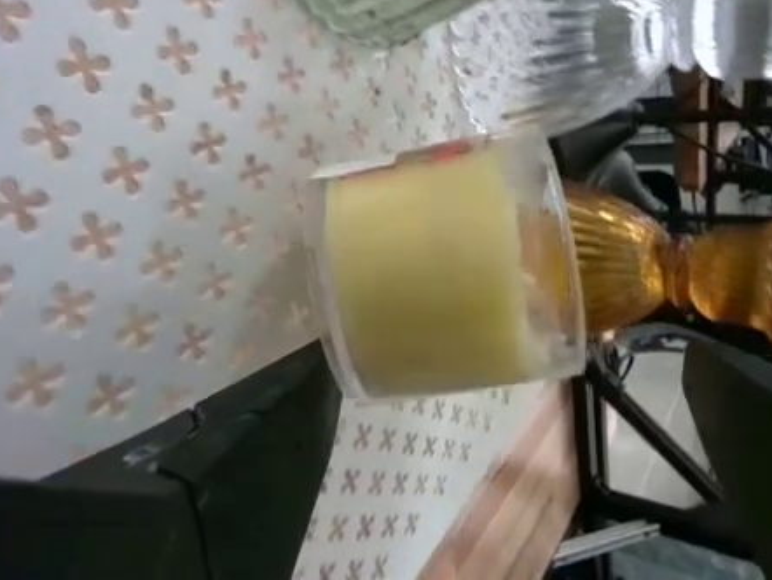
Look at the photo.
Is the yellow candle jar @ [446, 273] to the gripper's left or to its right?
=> Left
